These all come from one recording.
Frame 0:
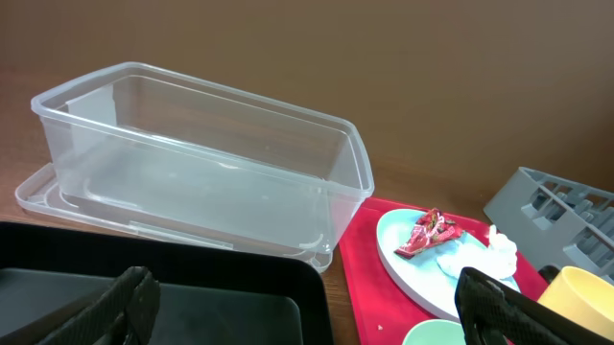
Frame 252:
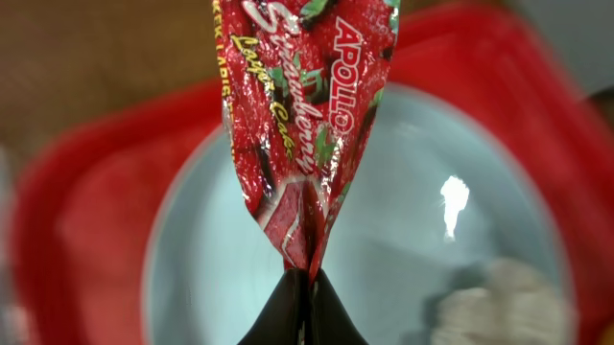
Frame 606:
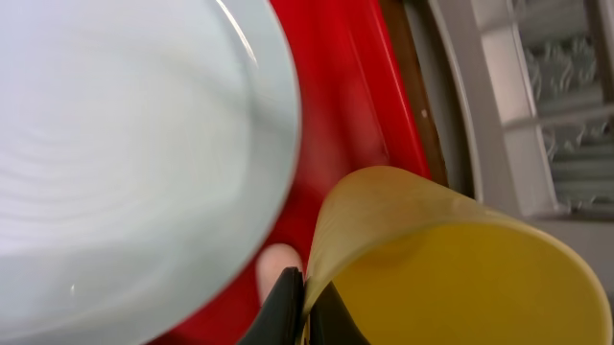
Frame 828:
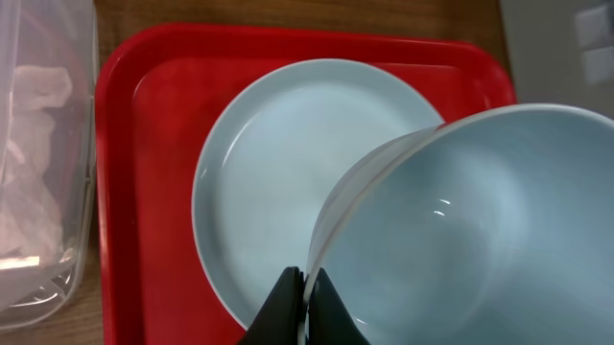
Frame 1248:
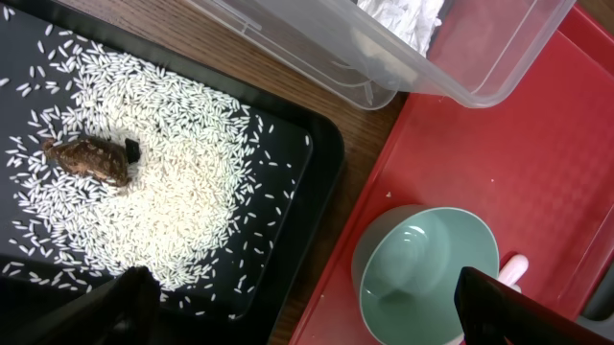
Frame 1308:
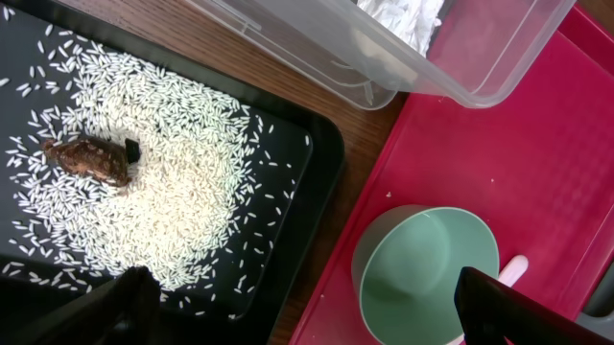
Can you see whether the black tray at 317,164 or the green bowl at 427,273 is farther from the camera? the green bowl
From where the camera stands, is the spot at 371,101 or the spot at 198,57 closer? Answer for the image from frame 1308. the spot at 198,57
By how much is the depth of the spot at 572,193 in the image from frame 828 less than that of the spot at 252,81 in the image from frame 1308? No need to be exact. 11 cm
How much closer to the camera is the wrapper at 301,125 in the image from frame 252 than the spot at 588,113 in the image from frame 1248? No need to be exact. 22 cm
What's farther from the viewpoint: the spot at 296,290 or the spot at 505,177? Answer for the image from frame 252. the spot at 505,177
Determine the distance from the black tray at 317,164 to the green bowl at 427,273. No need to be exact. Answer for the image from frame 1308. about 15 cm
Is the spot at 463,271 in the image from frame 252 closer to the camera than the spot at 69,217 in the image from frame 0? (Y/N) Y
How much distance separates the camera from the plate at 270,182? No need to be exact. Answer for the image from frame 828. about 19 cm
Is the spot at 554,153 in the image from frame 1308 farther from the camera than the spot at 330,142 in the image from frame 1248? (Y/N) Y
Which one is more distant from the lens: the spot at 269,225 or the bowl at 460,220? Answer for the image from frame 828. the spot at 269,225
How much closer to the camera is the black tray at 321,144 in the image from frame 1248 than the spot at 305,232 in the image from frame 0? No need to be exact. 9 cm
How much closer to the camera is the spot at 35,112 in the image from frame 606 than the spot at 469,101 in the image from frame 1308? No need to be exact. 3 cm
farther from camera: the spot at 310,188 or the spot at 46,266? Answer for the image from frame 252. the spot at 46,266
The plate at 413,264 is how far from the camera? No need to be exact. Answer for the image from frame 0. about 38 cm
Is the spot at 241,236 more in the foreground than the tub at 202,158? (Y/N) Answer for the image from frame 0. N
